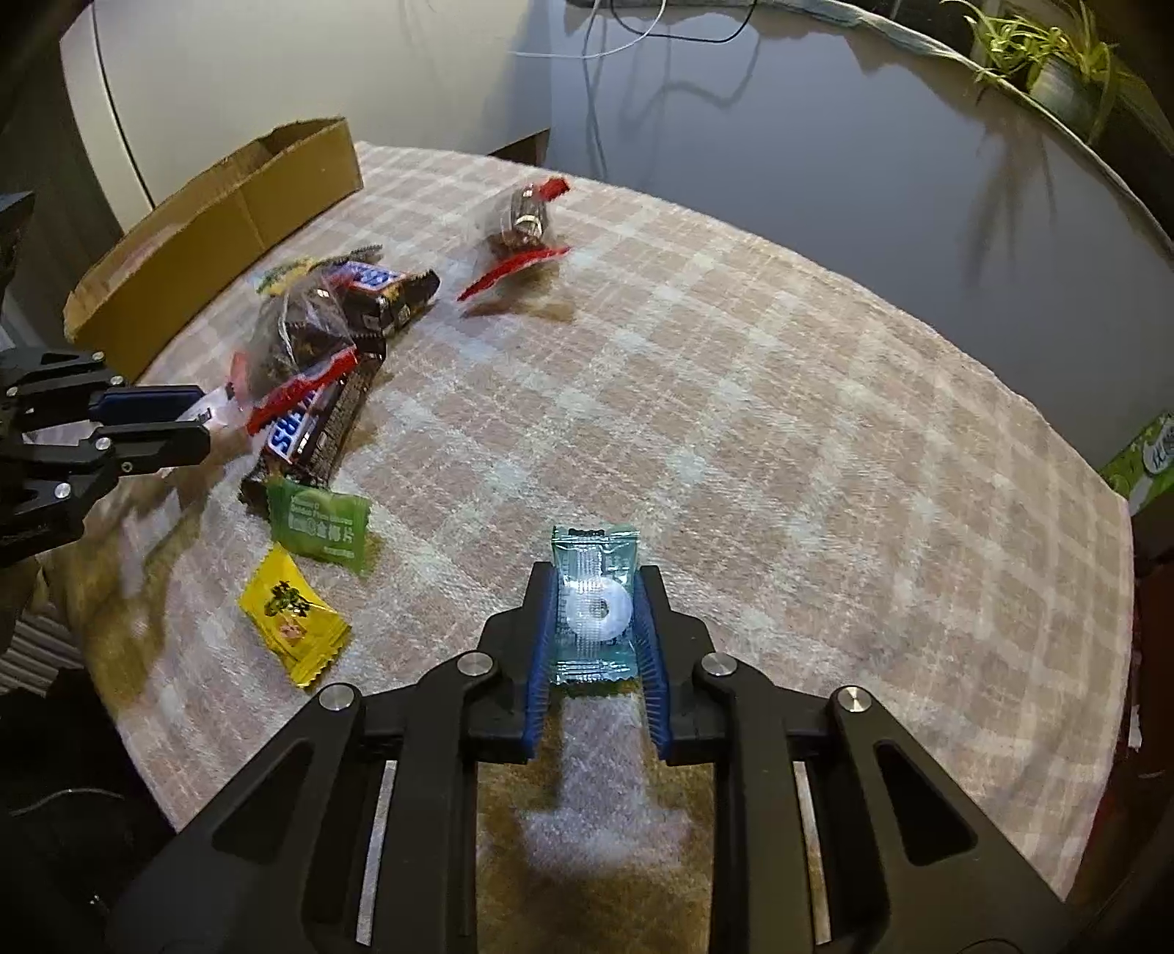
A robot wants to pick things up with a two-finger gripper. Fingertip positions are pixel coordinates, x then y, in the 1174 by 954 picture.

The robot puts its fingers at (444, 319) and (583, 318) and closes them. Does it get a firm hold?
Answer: No

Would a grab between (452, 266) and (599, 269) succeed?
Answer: Yes

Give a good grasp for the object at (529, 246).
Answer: [[463, 254], [580, 248]]

